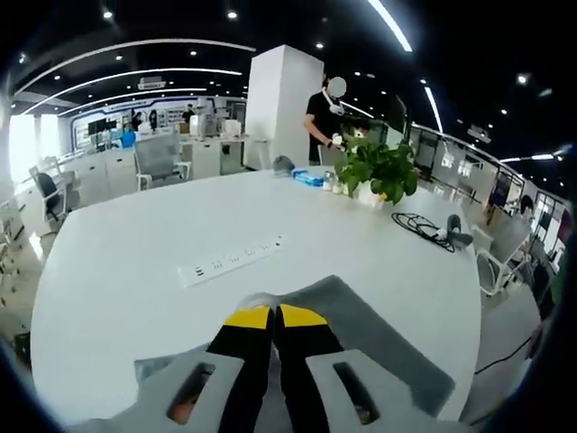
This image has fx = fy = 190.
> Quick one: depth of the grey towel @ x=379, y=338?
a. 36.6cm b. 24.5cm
b
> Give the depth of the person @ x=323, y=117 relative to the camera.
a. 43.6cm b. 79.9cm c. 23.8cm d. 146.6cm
d
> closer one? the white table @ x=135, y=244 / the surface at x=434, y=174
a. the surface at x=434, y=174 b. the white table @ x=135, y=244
b
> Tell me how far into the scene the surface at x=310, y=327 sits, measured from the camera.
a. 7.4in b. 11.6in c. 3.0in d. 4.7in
c
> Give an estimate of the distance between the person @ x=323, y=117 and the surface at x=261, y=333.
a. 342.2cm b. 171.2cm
b
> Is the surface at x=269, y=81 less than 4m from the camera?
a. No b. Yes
b
